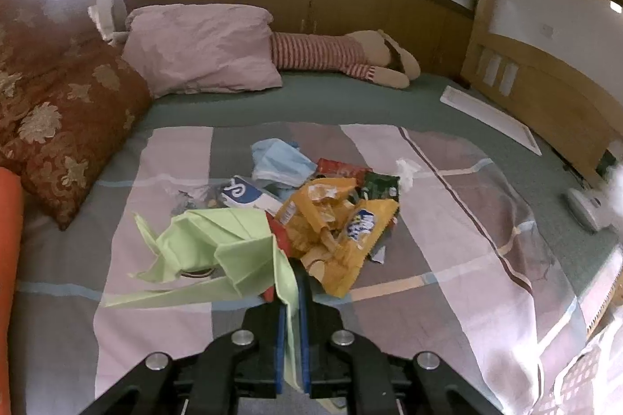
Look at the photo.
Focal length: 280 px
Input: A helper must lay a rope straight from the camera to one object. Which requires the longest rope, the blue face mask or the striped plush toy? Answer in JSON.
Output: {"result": "the striped plush toy"}
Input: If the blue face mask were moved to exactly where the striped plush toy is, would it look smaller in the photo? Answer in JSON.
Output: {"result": "yes"}
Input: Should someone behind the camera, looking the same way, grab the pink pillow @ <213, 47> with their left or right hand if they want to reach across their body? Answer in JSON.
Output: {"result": "right"}
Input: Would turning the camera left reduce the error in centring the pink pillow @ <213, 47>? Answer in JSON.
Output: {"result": "yes"}
